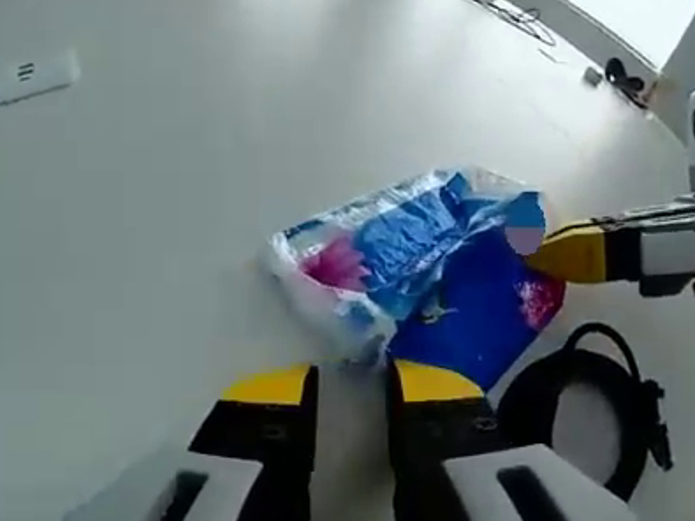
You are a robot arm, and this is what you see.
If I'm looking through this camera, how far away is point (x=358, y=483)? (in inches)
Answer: 4.5 inches.
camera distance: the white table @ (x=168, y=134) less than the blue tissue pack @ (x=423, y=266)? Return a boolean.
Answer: False
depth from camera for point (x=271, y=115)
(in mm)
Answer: 212 millimeters.
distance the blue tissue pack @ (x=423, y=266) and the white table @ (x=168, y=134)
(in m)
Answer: 0.147 meters.
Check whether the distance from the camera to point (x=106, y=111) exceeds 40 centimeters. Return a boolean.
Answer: False
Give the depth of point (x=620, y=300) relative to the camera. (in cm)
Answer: 21.9 centimeters.
